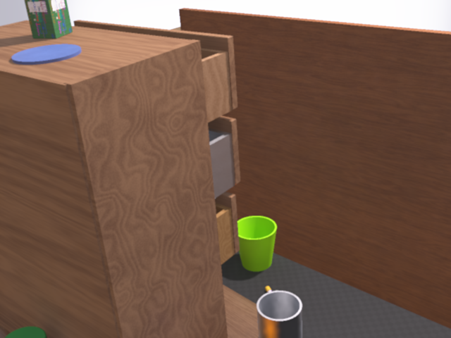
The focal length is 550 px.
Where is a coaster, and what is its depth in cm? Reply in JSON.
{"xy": [46, 54], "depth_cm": 69.2}
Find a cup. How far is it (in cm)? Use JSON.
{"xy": [256, 248], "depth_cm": 108.6}
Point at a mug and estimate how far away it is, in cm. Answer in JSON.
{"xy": [280, 310], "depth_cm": 91.2}
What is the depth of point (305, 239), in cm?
139.7
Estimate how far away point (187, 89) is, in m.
0.719
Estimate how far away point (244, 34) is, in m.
1.277
